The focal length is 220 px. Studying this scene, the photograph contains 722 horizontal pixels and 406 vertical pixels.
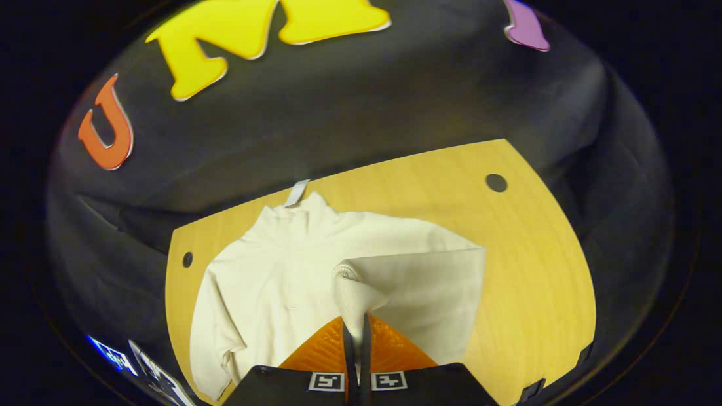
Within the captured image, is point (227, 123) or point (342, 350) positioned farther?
point (227, 123)

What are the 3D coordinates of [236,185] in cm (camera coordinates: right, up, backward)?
(-30.6, 5.5, -45.5)

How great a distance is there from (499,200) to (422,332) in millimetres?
354

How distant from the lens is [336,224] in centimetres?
41.5

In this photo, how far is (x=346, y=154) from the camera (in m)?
0.458

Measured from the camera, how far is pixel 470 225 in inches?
14.33

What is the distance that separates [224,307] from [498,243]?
1.894 ft

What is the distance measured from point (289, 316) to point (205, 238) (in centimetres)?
37.5

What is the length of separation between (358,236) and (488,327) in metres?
0.306

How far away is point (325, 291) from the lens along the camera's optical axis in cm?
33.0

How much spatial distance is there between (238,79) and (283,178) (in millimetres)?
288

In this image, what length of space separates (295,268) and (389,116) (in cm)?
37.9

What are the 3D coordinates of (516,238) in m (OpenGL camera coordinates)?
(0.304, -0.069, -0.325)

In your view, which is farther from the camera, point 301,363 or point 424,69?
point 424,69

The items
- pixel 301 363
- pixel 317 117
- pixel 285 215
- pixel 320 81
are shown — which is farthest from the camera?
pixel 285 215

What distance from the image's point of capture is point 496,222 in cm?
35.4

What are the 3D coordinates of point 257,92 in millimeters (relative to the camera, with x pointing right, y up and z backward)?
(-167, 212, -274)

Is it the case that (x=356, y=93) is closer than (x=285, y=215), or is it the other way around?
(x=356, y=93)

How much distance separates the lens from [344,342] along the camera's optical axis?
0.302 ft

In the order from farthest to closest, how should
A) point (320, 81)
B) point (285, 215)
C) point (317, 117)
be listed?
point (285, 215), point (317, 117), point (320, 81)

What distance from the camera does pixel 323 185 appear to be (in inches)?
19.49

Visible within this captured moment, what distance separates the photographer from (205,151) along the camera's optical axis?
0.335 m

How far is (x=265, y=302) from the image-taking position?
0.330 meters
